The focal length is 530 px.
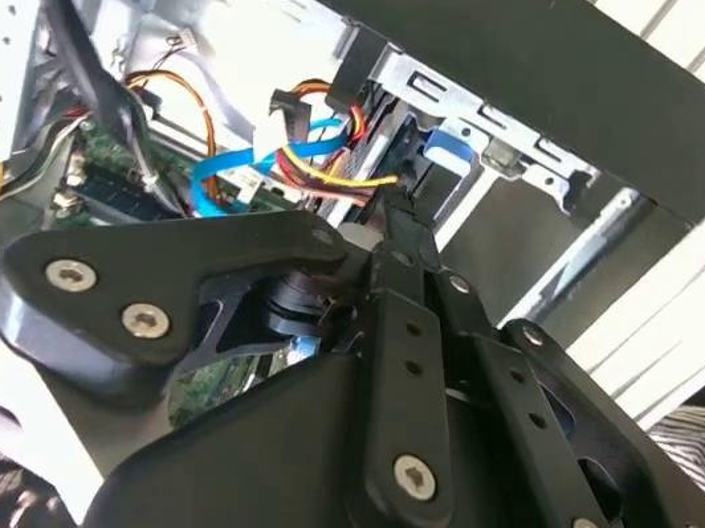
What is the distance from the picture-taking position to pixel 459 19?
0.142 metres

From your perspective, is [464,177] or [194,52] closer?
[464,177]

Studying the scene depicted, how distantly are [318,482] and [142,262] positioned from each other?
42 millimetres

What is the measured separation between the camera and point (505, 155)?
18.7cm

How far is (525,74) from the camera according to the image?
0.149 metres

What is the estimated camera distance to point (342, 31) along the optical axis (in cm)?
15.0

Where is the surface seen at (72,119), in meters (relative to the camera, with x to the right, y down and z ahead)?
(-0.170, -0.087, 0.317)

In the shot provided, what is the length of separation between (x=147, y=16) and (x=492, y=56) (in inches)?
9.51

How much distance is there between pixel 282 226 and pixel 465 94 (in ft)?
0.272

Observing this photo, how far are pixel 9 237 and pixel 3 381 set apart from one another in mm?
332

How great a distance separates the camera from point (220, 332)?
0.100 meters

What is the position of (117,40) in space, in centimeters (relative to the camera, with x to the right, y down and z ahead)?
(-11.7, -11.2, 26.0)

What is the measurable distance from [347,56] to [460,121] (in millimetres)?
44

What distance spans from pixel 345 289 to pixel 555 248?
0.127 meters

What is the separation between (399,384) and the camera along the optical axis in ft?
0.250

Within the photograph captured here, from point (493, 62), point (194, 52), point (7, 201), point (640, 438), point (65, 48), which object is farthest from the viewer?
point (7, 201)

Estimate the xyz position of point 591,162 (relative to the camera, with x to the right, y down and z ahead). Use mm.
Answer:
(76, -32, 163)

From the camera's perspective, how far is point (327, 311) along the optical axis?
0.111 meters

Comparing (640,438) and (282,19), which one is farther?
(282,19)

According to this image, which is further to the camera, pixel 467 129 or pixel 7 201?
pixel 7 201

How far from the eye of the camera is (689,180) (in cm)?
16.5

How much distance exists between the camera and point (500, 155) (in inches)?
7.39

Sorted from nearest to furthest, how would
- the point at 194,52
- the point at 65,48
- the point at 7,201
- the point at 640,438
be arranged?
the point at 640,438 < the point at 65,48 < the point at 194,52 < the point at 7,201
